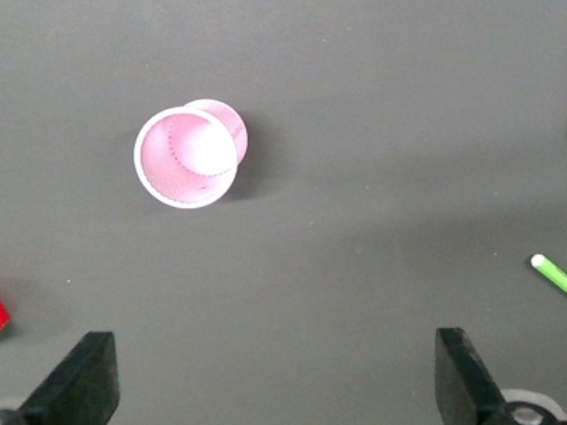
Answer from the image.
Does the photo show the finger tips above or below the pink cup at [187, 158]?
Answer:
below
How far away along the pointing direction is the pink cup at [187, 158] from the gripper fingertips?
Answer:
15.7 inches
